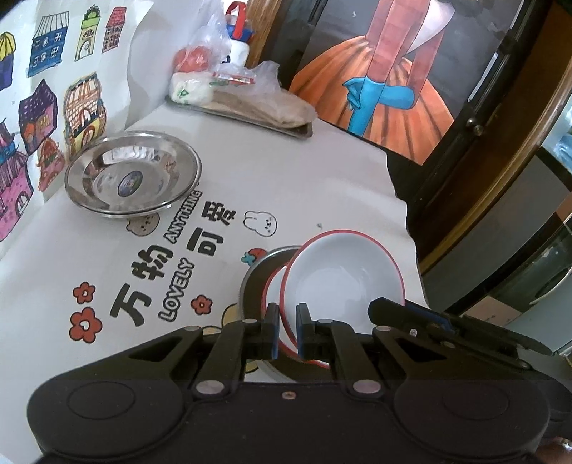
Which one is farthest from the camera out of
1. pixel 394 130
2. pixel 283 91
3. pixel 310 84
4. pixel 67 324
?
pixel 394 130

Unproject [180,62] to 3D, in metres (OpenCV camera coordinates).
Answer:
(-0.209, -0.356, 0.396)

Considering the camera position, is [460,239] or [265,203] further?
[460,239]

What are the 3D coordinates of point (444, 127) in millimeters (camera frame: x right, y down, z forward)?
(600, -459, 831)

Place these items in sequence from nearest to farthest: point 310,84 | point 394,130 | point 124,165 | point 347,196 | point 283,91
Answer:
point 124,165, point 347,196, point 283,91, point 310,84, point 394,130

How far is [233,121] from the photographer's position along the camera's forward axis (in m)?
0.463

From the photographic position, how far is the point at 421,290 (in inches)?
13.35

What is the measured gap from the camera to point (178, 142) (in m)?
0.311

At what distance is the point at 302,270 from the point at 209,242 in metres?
0.135

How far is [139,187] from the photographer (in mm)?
269

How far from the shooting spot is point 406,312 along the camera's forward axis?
0.156 m

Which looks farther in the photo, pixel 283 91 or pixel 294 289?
pixel 283 91

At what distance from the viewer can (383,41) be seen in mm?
632

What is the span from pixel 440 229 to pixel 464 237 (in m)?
0.131

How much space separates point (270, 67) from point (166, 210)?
399 mm

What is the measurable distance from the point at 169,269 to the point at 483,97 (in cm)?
114.0

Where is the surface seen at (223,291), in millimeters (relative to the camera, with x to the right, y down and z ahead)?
(-60, 41, 238)

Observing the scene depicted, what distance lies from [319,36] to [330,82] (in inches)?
6.83

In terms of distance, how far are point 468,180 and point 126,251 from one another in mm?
1100

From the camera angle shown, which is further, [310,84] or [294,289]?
[310,84]

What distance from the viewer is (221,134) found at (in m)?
0.416

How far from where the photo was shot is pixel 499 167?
0.692m

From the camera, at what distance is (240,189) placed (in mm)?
340
